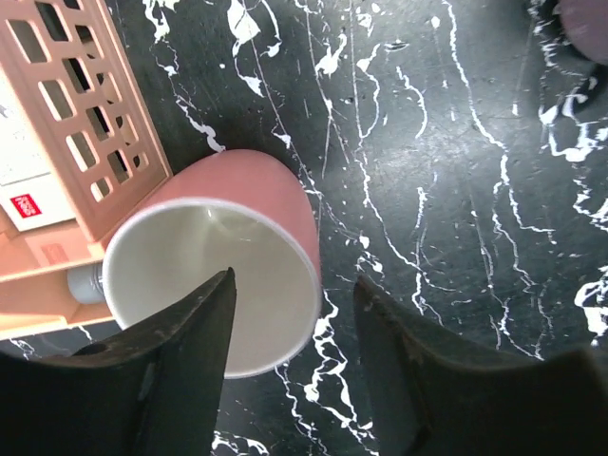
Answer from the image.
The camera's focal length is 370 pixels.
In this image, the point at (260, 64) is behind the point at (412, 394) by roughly 13.2 cm.
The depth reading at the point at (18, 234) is 20.1 cm.
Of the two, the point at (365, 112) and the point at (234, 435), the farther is the point at (234, 435).
